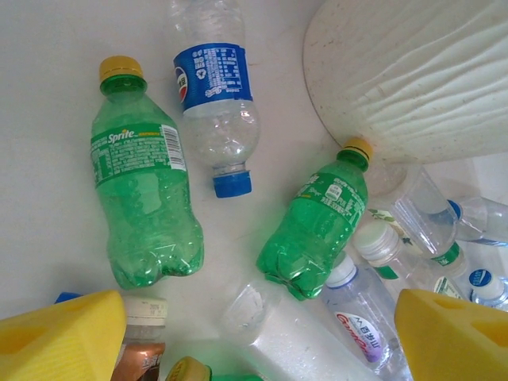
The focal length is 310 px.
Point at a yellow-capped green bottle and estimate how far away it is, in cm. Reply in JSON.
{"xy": [140, 170], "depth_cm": 18.9}
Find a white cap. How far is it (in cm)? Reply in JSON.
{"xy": [145, 311], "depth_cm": 20.5}
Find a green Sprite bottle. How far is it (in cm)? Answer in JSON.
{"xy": [297, 258], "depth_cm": 23.7}
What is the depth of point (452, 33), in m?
0.196
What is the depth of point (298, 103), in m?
0.326
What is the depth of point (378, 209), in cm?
30.5
